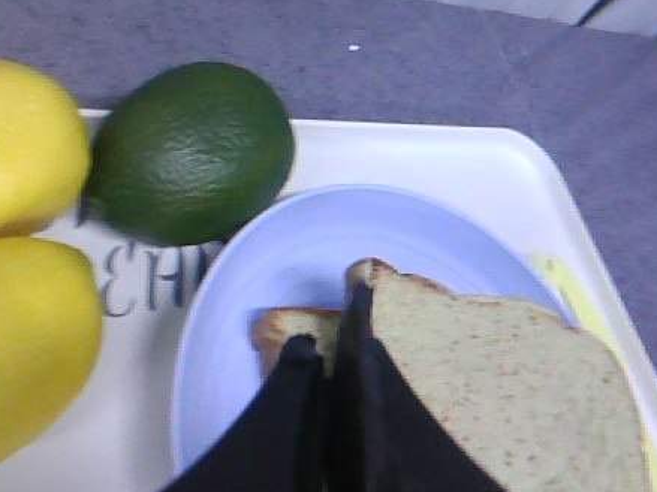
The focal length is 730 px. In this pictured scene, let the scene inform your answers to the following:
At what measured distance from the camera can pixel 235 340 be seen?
304 millimetres

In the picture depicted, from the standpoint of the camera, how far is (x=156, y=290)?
295 mm

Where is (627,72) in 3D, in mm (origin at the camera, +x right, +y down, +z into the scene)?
(245, -142, 596)

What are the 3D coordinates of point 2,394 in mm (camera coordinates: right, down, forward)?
(-90, 41, 208)

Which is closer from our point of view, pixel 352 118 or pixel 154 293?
pixel 154 293

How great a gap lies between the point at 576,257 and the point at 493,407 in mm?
192

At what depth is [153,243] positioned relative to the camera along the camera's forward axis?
28.8 cm

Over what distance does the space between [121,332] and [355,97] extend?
19.7cm

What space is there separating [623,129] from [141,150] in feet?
1.36

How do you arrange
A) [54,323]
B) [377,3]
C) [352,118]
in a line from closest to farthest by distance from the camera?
[54,323] < [352,118] < [377,3]

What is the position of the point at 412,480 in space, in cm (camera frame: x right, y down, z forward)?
(0.9, 2.4, 7.8)

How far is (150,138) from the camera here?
0.26 metres

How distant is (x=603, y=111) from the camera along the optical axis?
55.1 centimetres

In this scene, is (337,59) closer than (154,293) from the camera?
No

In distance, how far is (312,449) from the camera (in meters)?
0.10

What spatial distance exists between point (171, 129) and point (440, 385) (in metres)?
0.13

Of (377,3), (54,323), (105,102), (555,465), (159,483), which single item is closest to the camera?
(54,323)

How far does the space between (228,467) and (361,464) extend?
1.6cm

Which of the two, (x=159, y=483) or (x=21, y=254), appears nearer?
(x=21, y=254)

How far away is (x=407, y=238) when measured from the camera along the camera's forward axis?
0.37m

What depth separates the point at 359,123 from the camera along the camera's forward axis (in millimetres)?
382

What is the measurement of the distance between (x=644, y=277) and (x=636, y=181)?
84 mm

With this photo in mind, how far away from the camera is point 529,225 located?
0.44m
